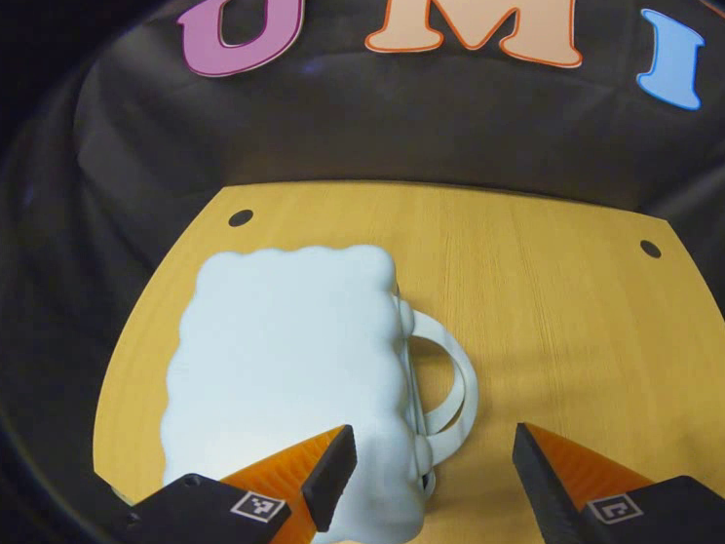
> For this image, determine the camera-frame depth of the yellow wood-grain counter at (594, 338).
About 33.2 centimetres from the camera.
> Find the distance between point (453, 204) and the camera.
That's 55.9 centimetres.
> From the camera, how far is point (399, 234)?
Looks like 51.4 centimetres.
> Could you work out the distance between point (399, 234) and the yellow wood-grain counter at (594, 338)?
Just about 35.8 centimetres.
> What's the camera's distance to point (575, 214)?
That's 51.7 centimetres.
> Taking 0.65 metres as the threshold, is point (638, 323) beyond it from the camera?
no
